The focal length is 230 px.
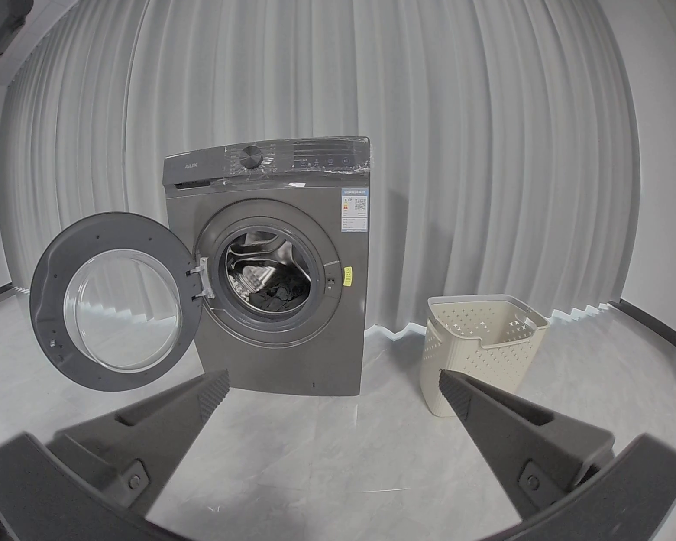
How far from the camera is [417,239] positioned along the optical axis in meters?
1.01

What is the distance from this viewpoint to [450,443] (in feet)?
1.83

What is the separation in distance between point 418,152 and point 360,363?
0.86m

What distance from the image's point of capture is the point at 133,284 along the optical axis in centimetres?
108.2

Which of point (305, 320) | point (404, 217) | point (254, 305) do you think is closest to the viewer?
point (305, 320)

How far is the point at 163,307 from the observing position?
1128 mm

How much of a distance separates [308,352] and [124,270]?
128.2cm

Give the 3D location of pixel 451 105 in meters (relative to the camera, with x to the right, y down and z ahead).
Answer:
(0.508, -0.715, 0.781)

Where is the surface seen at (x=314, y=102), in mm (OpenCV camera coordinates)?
(-96, -714, 814)

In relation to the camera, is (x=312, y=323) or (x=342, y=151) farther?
(x=312, y=323)

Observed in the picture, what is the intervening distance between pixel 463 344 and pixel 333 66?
1.15 m

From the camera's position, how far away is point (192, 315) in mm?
569

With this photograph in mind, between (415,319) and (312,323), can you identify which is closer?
(312,323)

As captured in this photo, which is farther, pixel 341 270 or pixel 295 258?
pixel 295 258

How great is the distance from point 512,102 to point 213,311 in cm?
154.8

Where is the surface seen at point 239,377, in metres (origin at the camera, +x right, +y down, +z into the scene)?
(-0.355, 0.397, 0.740)

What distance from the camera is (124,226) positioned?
381 mm

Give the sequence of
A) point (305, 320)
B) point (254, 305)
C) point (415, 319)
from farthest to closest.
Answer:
point (415, 319)
point (254, 305)
point (305, 320)

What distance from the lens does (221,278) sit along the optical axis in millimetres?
633

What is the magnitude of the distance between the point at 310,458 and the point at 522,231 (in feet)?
4.28

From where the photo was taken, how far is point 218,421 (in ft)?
2.04

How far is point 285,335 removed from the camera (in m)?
0.68

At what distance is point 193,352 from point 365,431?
0.86 metres
